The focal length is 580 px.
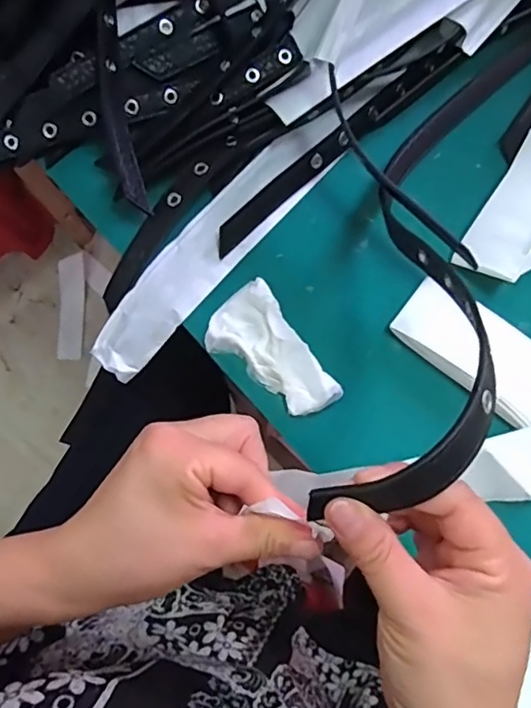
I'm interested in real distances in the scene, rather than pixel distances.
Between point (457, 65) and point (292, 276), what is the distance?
0.210 meters

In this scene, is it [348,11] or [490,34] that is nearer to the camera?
[348,11]

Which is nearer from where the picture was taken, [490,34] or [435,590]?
[435,590]

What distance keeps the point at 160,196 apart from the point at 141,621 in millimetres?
304

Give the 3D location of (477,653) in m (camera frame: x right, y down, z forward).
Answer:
(0.078, 0.109, 0.211)

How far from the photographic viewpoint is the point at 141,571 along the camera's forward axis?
248 millimetres

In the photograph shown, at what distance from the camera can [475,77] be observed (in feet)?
1.440

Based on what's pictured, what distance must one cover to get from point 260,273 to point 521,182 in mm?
197

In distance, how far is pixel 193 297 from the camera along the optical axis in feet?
1.320

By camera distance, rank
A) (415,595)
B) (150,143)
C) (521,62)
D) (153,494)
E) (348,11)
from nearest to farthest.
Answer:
(415,595) < (153,494) < (348,11) < (150,143) < (521,62)

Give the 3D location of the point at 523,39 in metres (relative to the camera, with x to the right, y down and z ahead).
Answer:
(0.201, -0.245, 0.444)

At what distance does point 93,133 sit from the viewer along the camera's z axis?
416mm

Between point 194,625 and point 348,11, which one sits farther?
point 194,625

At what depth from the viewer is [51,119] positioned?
1.330ft

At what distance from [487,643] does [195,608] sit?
10.75 inches

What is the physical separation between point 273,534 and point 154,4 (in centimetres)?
36.7

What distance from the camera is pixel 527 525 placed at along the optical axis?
1.223 ft

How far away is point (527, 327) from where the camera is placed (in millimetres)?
402

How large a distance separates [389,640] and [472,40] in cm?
40.9

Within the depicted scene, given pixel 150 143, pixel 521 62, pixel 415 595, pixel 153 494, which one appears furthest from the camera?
pixel 521 62

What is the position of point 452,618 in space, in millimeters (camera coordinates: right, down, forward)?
(70, 99, 216)

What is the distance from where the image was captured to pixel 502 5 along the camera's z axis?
0.422 metres

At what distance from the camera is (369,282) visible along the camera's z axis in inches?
16.15
